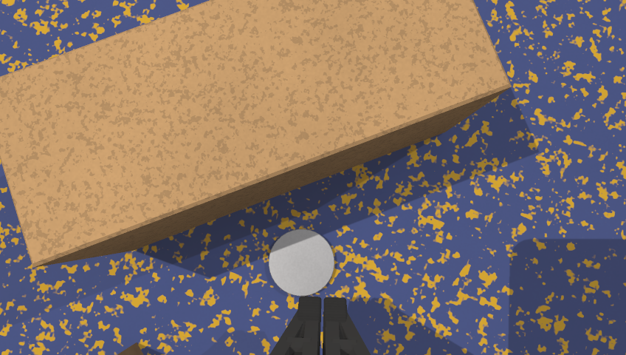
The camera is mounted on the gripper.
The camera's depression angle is 84°.
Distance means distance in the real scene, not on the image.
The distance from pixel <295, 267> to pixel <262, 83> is 7.1 centimetres.
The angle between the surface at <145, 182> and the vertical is 90°.
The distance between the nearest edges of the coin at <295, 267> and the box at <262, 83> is 1.3 centimetres.
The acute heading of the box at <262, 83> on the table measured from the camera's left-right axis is 21°.
